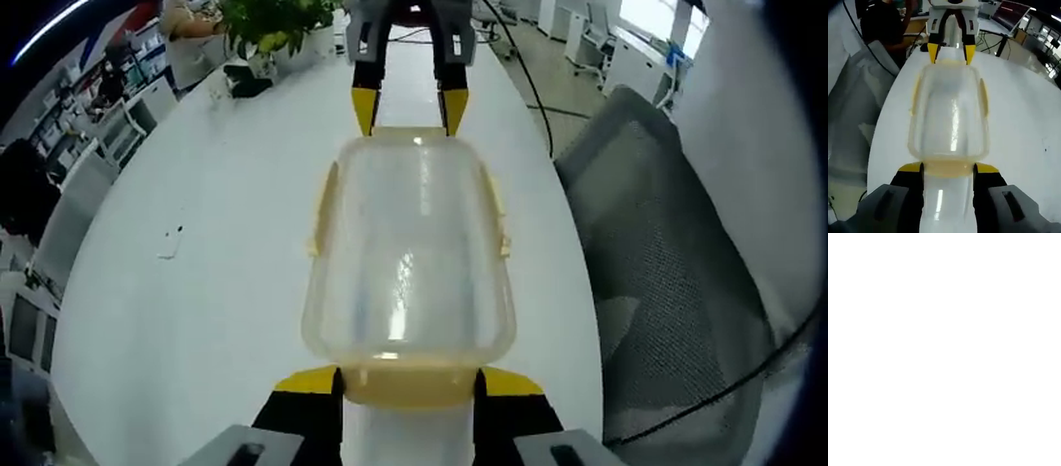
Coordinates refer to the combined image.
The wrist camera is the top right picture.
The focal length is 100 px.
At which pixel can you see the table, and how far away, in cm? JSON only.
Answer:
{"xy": [1025, 121], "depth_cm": 27.4}

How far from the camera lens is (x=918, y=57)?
0.396m

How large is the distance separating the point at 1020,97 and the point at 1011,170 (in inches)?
10.68

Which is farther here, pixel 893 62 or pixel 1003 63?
pixel 1003 63

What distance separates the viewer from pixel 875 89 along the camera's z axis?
30.0 cm

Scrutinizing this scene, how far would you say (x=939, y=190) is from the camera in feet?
0.622

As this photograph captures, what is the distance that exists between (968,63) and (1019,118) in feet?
0.814

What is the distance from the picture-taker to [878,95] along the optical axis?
31.7cm

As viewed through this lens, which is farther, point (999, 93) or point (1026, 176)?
point (999, 93)

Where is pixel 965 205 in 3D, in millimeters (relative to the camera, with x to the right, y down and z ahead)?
(48, 211, 172)

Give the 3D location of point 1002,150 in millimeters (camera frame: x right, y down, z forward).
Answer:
(153, 91, 233)

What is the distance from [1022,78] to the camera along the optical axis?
38.0cm

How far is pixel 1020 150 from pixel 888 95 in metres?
0.450

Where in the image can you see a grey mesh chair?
[846, 111]

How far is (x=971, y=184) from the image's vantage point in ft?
0.645

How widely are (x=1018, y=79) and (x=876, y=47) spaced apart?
0.608 m

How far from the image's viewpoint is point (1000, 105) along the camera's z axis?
29.6 cm

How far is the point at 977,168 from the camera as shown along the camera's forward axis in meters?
0.094

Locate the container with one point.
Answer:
(949,116)
